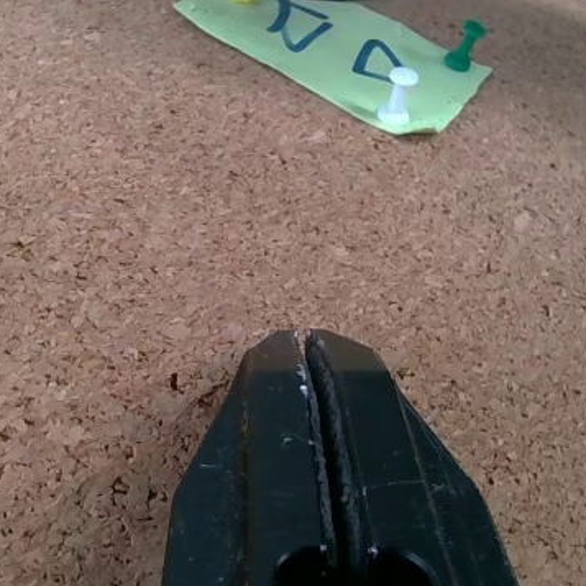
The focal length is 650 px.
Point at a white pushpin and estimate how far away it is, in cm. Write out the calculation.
Pixel: (402, 79)
Edges: (392, 123), (404, 68)
Size in pixels = sqrt((404 - 392)^2 + (123 - 68)^2) = 56 px
Physical size ≈ 1.4 cm
Depth = focal length * physical size / size in pixels = 650 * 1.4 / 56 = 16.2 cm
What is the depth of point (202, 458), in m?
0.078
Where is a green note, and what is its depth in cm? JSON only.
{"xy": [337, 48], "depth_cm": 17.7}
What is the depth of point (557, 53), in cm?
20.2
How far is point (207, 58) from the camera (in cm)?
16.3
